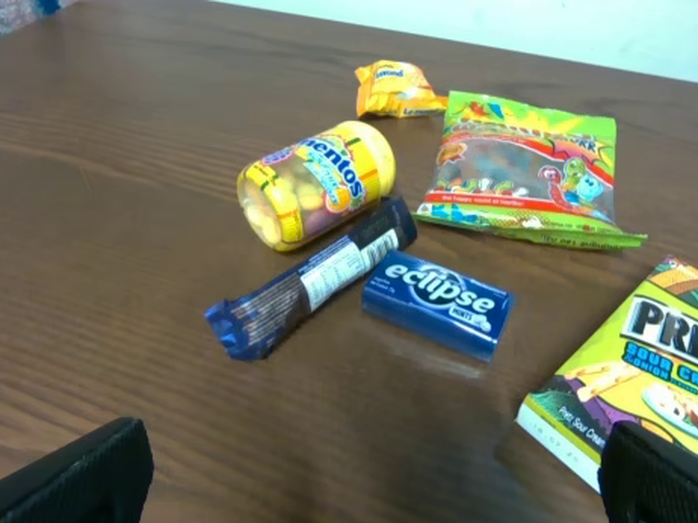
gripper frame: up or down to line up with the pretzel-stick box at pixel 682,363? down
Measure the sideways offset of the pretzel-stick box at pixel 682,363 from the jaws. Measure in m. right 0.15 m
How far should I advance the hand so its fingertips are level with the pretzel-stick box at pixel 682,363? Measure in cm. 12 cm
